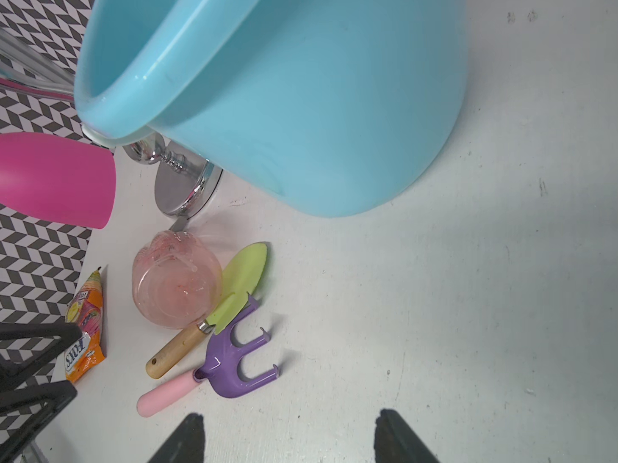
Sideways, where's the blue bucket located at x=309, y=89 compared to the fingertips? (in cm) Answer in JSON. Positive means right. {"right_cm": 1.0}
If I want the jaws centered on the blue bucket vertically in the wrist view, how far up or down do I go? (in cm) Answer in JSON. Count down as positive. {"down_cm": -9.3}
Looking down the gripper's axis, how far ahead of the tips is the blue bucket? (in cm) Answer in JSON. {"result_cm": 6.5}
